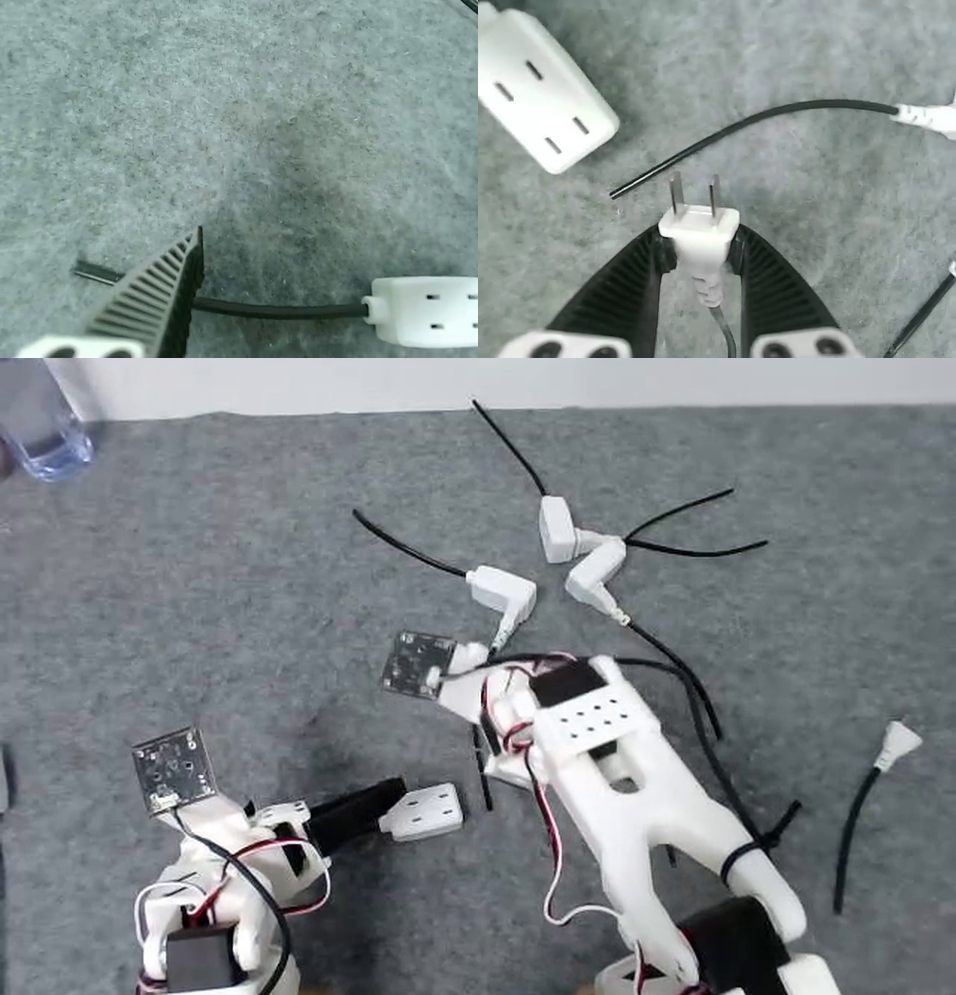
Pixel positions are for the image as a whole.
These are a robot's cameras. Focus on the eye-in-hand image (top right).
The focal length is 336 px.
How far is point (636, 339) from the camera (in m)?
0.081
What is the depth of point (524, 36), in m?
0.105
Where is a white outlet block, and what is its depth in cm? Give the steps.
Location: (541, 89)
Edge pixels: (493, 116), (565, 51)
Span in pixels = √((565 - 493)² + (116 - 51)²) = 97 px
Physical span ≈ 3.2 cm
Depth = focal length · physical span / span in pixels = 336 · 3.2 / 97 = 11.1 cm
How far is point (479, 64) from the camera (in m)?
0.105
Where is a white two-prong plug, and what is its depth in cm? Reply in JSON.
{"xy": [700, 227], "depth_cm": 11.6}
